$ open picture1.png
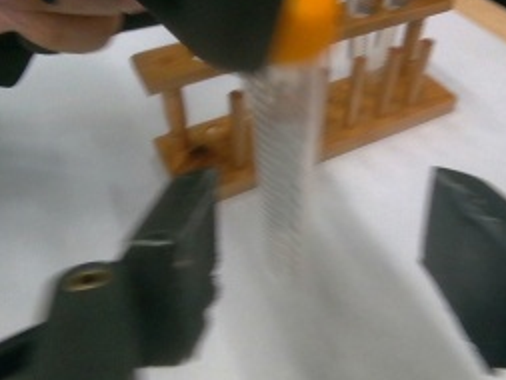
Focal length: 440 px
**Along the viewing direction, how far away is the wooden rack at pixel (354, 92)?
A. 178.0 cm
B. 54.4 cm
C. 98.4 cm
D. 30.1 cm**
D.

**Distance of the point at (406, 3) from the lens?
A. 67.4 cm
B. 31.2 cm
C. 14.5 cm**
B.

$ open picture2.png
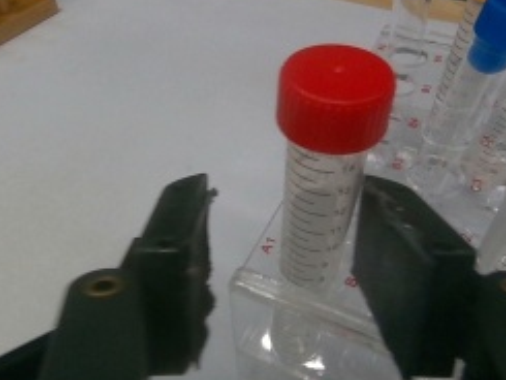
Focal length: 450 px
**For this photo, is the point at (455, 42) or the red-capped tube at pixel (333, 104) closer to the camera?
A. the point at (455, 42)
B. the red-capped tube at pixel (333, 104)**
B.

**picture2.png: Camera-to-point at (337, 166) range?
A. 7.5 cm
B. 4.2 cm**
A.

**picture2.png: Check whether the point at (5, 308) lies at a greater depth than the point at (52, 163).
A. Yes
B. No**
B.

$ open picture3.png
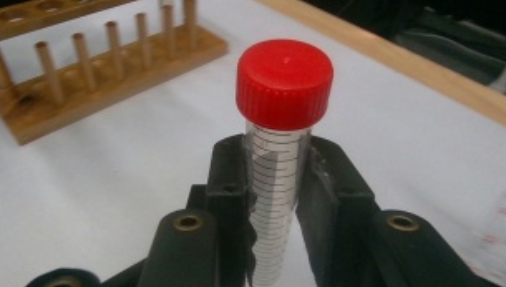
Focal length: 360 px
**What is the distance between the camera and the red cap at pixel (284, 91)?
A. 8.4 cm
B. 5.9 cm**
B.

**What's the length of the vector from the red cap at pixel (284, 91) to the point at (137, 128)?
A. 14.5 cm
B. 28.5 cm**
B.

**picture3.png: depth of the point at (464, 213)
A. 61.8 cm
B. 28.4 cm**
B.

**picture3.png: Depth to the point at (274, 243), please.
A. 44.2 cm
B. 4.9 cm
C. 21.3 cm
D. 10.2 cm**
D.

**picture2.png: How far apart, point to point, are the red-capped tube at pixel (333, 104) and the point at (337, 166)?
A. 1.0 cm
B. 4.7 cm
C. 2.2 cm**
A.

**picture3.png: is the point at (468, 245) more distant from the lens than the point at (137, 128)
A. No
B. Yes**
A.

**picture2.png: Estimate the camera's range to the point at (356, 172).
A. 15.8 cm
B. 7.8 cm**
B.

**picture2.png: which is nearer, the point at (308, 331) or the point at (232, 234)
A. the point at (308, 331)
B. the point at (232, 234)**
A.

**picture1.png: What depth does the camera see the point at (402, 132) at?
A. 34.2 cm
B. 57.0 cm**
A.

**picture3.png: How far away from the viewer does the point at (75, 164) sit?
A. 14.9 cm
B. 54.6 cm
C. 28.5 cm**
C.

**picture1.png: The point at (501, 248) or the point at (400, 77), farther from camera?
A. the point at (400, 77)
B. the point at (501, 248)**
A.

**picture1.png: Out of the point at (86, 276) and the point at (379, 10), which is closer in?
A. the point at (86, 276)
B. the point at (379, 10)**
A.

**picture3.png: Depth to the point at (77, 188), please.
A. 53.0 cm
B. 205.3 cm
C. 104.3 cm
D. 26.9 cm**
D.

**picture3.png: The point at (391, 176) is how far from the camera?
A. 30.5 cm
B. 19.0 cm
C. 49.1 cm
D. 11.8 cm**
A.

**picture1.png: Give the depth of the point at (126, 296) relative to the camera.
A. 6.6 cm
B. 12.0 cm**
A.

